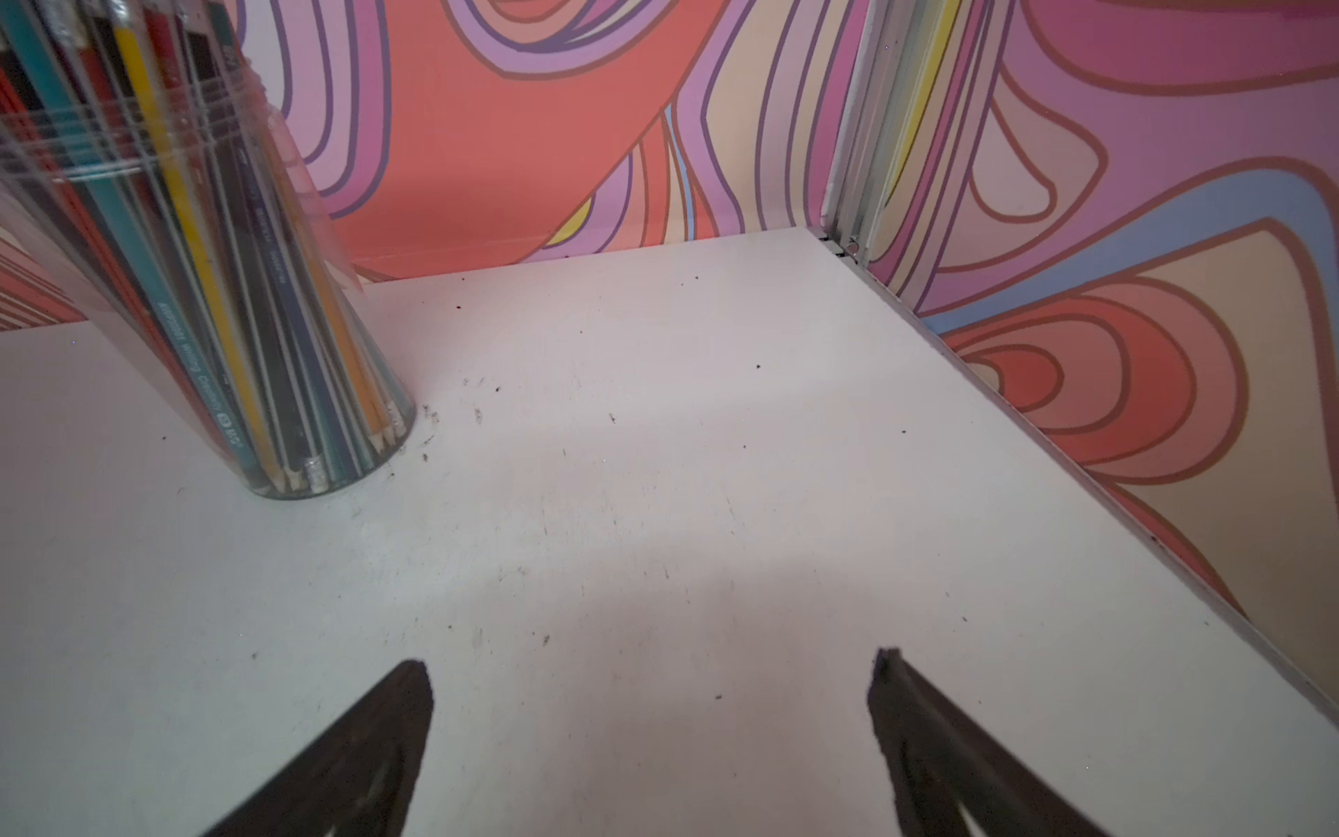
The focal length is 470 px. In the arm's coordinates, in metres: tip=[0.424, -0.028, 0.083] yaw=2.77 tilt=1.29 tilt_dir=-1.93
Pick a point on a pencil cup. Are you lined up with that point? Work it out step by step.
Pencil cup: pixel (160, 201)
Going straight down, the gripper lands at: (645, 780)
Offset right in the picture ≈ -0.144 m
Offset up in the picture ≈ 0.113 m
Picture right, in the arm's axes = (cos(yaw), sin(yaw)) = (cos(2.77), sin(2.77)) = (-0.932, 0.363)
Picture up, in the arm's axes = (-sin(yaw), cos(yaw)) = (-0.363, -0.932)
Move = offset right × picture right + offset up × picture up = -0.144 × (-0.932, 0.363) + 0.113 × (-0.363, -0.932) = (0.093, -0.158) m
Goal = tip + move = (0.424, -0.028) + (0.093, -0.158) = (0.517, -0.186) m
Distance to move = √(0.093² + (-0.158)²) = 0.183 m
Lined up (within 0.02 m)? 0.183 ≥ 0.02, so no
